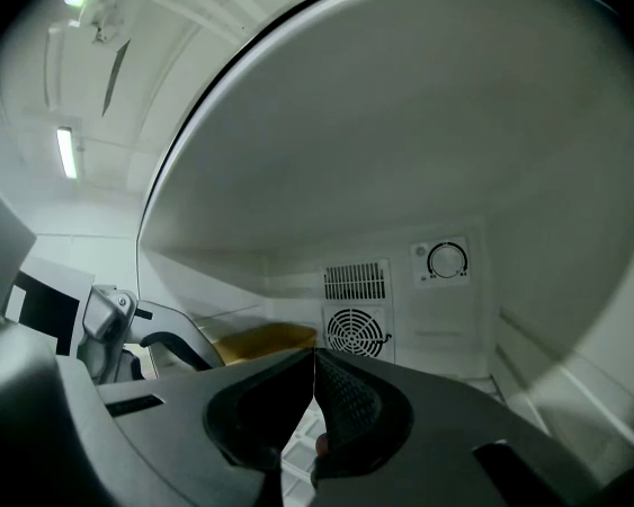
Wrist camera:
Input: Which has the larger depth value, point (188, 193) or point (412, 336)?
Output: point (412, 336)
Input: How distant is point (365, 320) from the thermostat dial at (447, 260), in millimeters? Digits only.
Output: 127
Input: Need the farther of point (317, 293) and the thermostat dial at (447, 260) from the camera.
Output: point (317, 293)
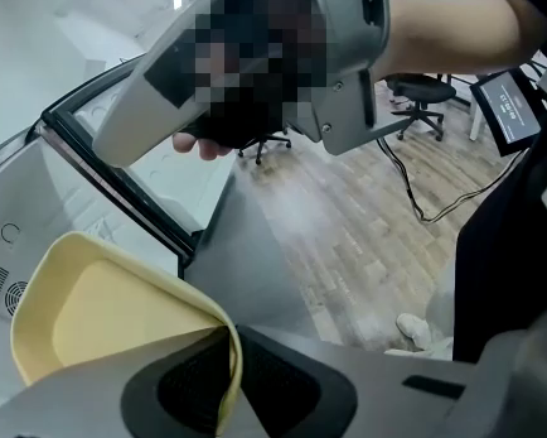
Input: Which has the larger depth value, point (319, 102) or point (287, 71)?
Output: point (319, 102)
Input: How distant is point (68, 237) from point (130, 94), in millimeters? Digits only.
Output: 128
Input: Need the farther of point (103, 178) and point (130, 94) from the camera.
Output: point (103, 178)
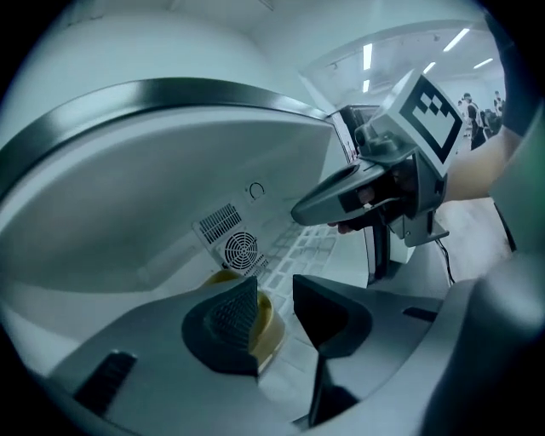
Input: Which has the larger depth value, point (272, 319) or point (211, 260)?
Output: point (211, 260)
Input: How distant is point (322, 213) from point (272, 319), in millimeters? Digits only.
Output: 119
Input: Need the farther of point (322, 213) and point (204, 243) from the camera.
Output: point (204, 243)
